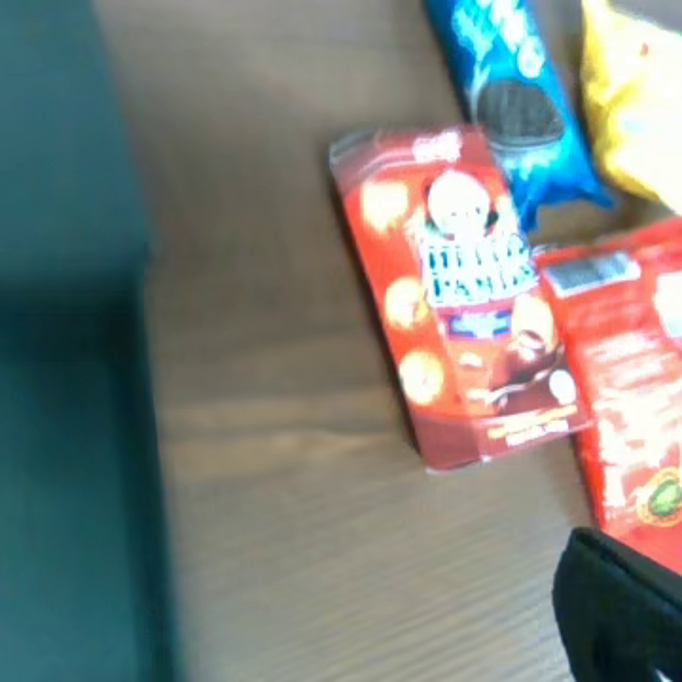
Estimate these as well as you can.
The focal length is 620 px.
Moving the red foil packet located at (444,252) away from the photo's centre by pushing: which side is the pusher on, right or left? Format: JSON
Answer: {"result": "left"}
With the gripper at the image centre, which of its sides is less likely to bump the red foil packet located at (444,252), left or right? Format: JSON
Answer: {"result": "left"}
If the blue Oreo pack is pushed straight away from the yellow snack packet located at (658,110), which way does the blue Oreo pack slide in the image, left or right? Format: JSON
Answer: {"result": "left"}
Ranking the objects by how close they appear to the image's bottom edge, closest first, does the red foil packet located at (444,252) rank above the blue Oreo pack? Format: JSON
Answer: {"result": "yes"}
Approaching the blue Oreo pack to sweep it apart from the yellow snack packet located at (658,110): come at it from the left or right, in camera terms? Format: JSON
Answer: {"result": "right"}
